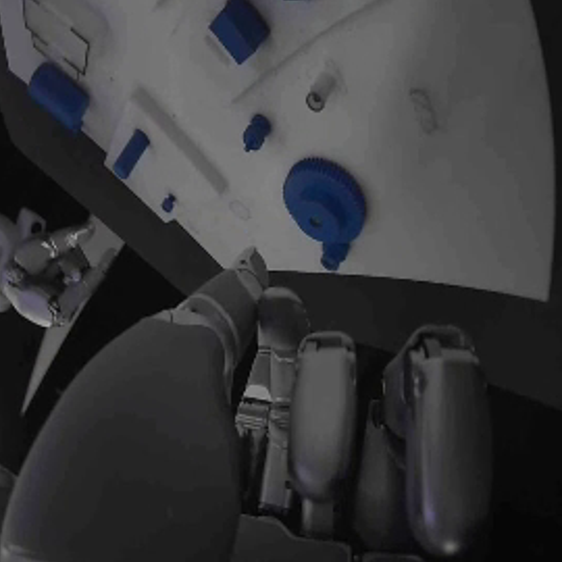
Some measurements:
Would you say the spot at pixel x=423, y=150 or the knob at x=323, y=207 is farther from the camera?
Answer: The knob at x=323, y=207 lies farther out.
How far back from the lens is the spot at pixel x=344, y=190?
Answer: Estimated at 18 cm.
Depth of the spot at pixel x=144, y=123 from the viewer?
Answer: I'd estimate 22 cm.
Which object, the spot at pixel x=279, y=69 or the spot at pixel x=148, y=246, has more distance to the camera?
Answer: My answer is the spot at pixel x=148, y=246.
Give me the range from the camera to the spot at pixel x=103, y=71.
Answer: I'd say 20 cm.
